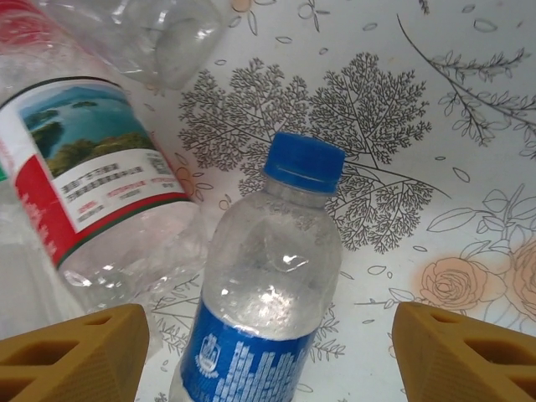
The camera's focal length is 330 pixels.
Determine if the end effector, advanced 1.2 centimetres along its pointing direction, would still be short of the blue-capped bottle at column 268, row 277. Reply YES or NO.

YES

